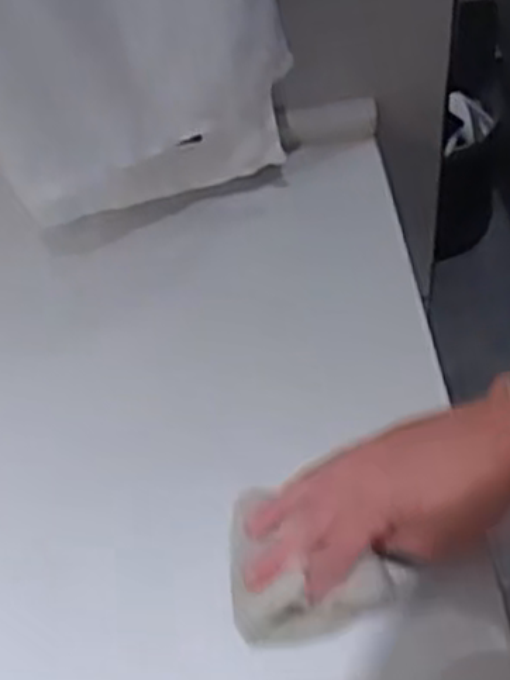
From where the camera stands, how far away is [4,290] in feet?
2.397

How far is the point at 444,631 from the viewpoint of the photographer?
60.6 centimetres

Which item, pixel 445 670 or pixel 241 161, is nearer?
pixel 445 670

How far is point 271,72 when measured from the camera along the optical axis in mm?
666

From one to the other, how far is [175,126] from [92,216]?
0.126m

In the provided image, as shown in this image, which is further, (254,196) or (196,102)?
(254,196)

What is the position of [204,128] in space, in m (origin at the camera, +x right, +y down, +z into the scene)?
(-0.032, -0.136, 0.677)

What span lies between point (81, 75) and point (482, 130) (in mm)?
919

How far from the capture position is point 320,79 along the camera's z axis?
75.5 centimetres

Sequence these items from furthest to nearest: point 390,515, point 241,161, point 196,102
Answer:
point 241,161 > point 196,102 > point 390,515

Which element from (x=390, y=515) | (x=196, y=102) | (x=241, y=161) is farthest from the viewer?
(x=241, y=161)

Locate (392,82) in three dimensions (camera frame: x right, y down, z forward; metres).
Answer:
(0.102, -0.191, 0.782)

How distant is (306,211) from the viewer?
782 mm

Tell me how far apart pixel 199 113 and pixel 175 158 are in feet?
0.142

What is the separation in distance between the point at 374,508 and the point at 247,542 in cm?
8.5

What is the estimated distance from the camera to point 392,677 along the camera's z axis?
0.585 metres

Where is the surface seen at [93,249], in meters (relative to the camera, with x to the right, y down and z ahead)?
(-0.113, -0.063, 0.746)

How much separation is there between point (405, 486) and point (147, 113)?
0.270 m

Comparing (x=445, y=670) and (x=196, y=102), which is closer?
(x=445, y=670)

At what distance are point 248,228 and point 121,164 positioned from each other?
130 millimetres

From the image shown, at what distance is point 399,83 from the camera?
0.787 m

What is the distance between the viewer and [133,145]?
26.28 inches

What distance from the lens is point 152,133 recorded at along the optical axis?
0.661 m
